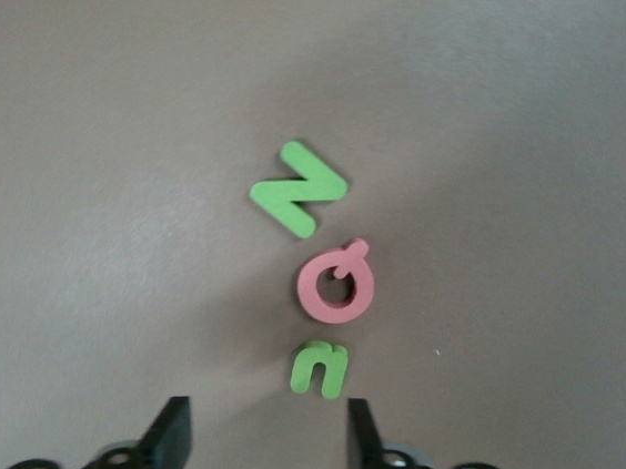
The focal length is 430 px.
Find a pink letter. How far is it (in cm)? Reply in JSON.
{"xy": [346, 260], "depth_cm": 18.3}
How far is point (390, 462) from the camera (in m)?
0.112
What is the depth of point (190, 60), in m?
0.173
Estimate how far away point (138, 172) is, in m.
0.184
